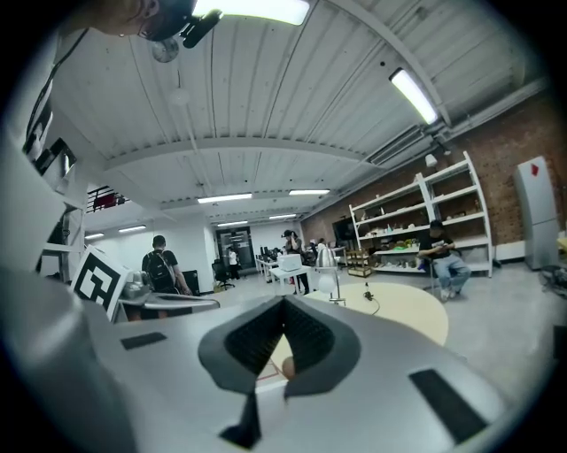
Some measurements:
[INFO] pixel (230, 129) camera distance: 1.5 meters.
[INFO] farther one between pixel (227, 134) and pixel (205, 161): Pixel (205, 161).
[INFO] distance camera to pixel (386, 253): 2.6 meters.
